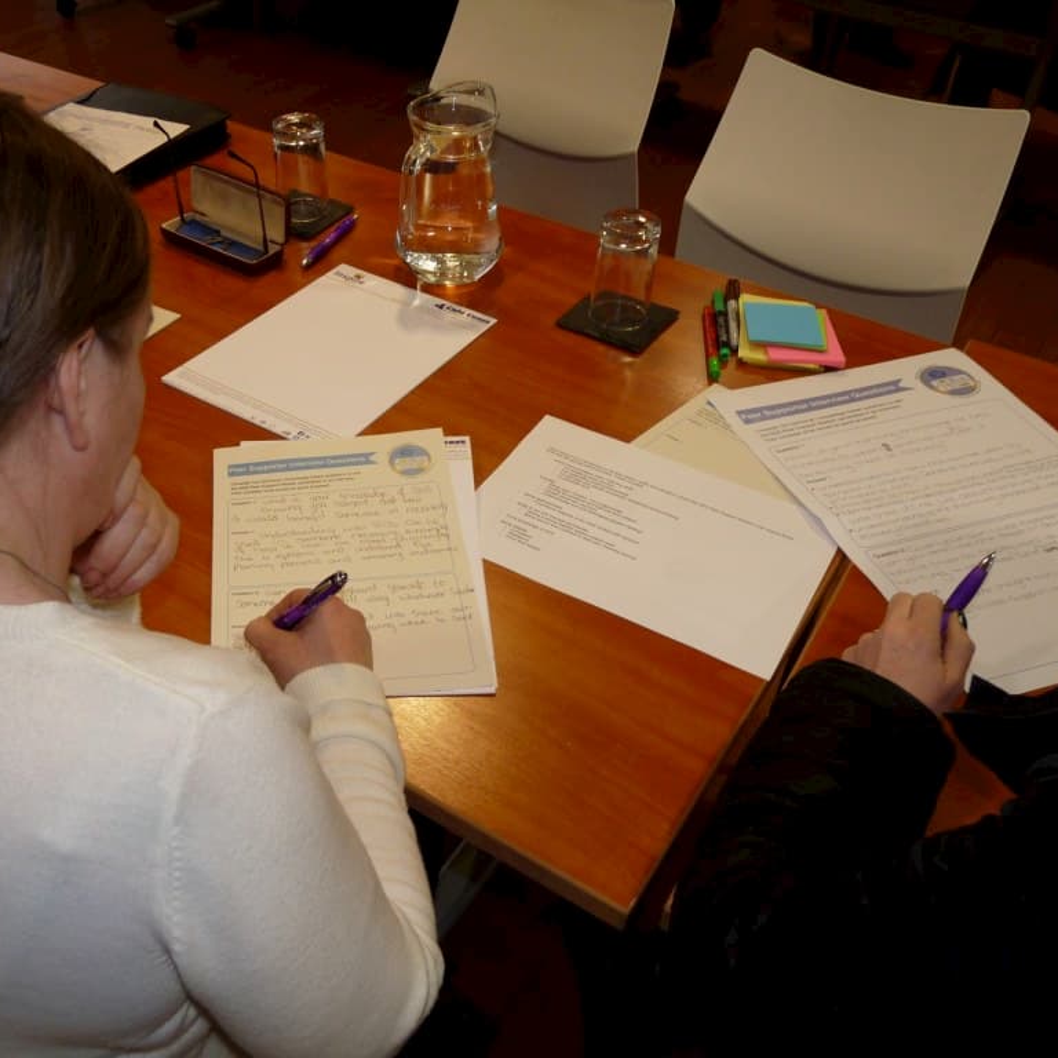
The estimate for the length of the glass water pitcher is twenty-one centimetres.
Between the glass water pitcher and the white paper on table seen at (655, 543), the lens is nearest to the white paper on table.
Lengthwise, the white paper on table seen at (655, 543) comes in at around twenty-eight centimetres.
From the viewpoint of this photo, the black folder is one hundred sixty-five centimetres away.
